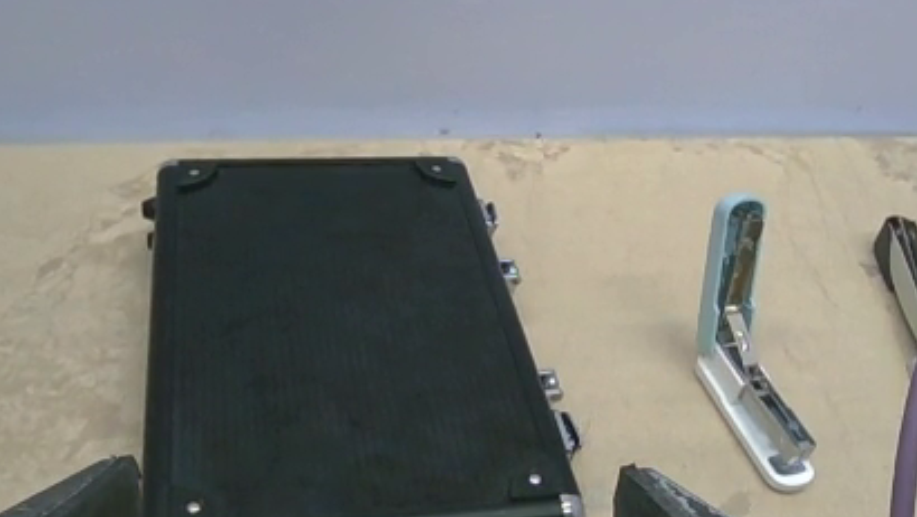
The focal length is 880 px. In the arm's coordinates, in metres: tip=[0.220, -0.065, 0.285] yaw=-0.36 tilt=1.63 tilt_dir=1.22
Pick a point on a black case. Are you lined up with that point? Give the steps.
Black case: at (347, 334)
Where the gripper would land if it went straight down: below the picture
Gap right in the picture ≈ -0.014 m
Gap up in the picture ≈ 0.248 m
Picture right, in the arm's axes = (cos(yaw), sin(yaw)) = (cos(-0.36), sin(-0.36)) = (0.936, -0.352)
Picture up, in the arm's axes = (-sin(yaw), cos(yaw)) = (0.352, 0.936)
Move = gap right * picture right + gap up * picture up = -0.014 * (0.936, -0.352) + 0.248 * (0.352, 0.936) = (0.074, 0.237) m
Target = tip + move = (0.220, -0.065) + (0.074, 0.237) = (0.294, 0.172) m
Distance to move = sqrt(0.074^2 + 0.237^2) = 0.248 m
Lined up (within 0.02 m)? 0.248 >= 0.02, so no
